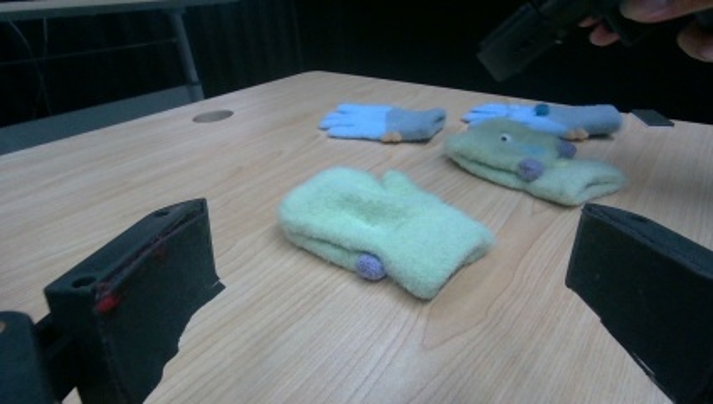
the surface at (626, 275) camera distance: 73 millimetres
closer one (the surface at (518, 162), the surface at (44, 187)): The surface at (518, 162)
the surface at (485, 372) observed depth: 142 millimetres
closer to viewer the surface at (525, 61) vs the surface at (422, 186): The surface at (525, 61)
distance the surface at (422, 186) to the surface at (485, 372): 152 millimetres
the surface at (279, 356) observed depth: 154 millimetres
